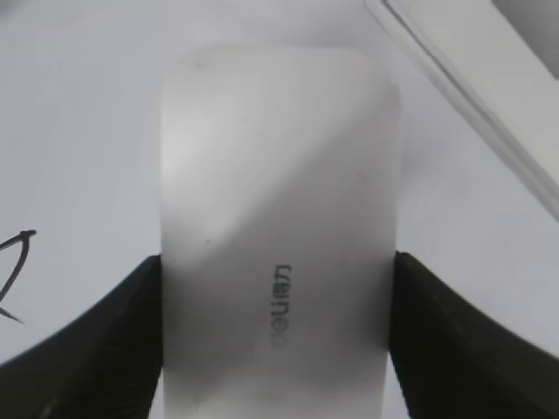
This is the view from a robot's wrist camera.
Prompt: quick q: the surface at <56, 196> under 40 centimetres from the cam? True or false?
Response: true

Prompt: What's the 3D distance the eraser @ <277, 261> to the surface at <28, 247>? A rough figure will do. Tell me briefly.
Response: 23 centimetres

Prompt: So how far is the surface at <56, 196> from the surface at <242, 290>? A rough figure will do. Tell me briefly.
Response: The distance is about 22 centimetres.

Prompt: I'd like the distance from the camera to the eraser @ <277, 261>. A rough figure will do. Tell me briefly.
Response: Approximately 10 centimetres.

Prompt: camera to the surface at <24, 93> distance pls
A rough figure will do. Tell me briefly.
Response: 27 centimetres, roughly.

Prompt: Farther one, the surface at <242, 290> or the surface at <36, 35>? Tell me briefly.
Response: Looks like the surface at <36, 35>.

